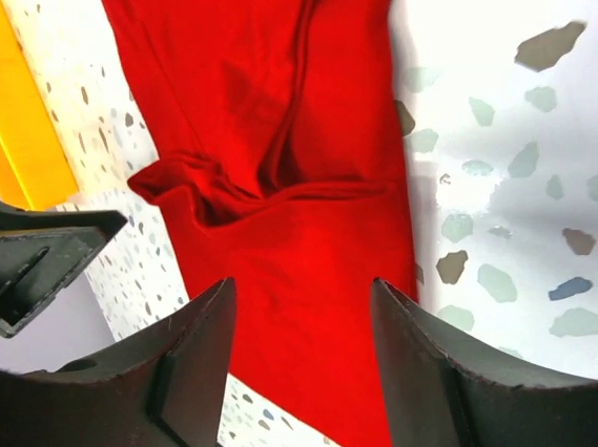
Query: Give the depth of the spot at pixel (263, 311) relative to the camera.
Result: 11.8 inches
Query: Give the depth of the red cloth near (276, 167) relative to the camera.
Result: 8.4 inches
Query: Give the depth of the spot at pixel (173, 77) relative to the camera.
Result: 10.4 inches
